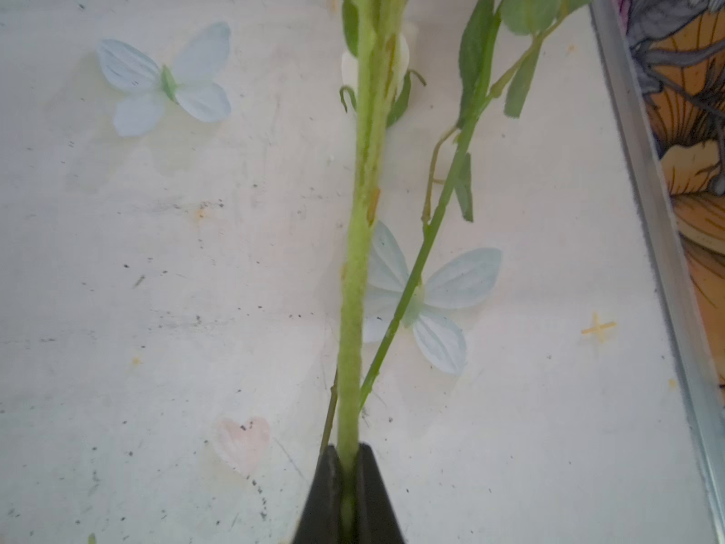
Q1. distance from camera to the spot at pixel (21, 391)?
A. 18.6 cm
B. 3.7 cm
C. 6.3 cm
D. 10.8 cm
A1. A

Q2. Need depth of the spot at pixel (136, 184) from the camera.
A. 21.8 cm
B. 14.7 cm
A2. A

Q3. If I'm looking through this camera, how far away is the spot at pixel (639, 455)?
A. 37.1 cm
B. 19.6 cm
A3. B

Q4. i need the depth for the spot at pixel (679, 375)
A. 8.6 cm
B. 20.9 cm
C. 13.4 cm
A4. B

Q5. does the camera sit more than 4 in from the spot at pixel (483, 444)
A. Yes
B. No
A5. A

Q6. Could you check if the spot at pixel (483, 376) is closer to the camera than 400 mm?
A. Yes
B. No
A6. A

